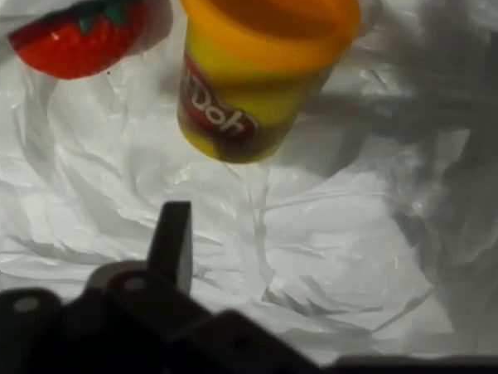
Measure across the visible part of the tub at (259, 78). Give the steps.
Physical size ≈ 4.3 cm
Edge pixels: (184, 65), (334, 67)
Size in the image = √((334 − 184)² + (67 − 65)²) = 150 px
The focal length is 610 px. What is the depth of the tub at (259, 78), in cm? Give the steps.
Distance = focal length × physical size / size in the image = 610 × 4.3 / 150 = 17.5 cm
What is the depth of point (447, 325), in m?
0.24
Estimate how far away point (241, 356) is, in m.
0.09
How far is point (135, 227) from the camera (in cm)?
26.5
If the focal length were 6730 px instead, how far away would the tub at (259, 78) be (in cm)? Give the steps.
Distance = focal length × physical size / size in the image = 6730 × 4.3 / 150 = 192.9 cm
